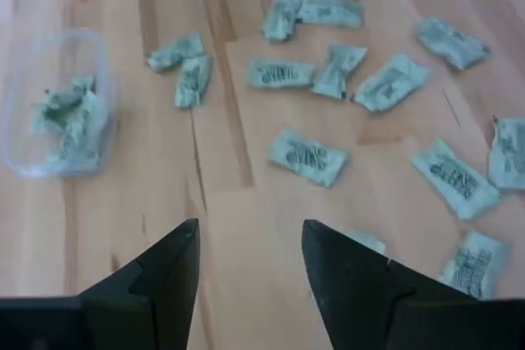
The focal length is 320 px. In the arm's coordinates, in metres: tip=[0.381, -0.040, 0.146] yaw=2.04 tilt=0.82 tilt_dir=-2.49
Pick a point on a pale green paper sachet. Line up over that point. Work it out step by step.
Pale green paper sachet: pixel (470, 194)
Going straight down, the gripper lands at: (274, 283)
Offset right in the image ≈ 0.142 m
Offset up in the image ≈ 0.054 m
Image right, in the arm's axes = (cos(yaw), sin(yaw)) = (cos(2.04), sin(2.04)) = (-0.452, 0.892)
Image up, in the arm's axes = (-sin(yaw), cos(yaw)) = (-0.892, -0.452)
Move = offset right × image right + offset up × image up = 0.142 × (-0.452, 0.892) + 0.054 × (-0.892, -0.452) = (-0.112, 0.102) m
Target = tip + move = (0.381, -0.040) + (-0.112, 0.102) = (0.269, 0.062) m
Distance to move = √((-0.112)² + 0.102²) = 0.151 m
Lined up before the move (within 0.02 m)? 0.151 ≥ 0.02, so no
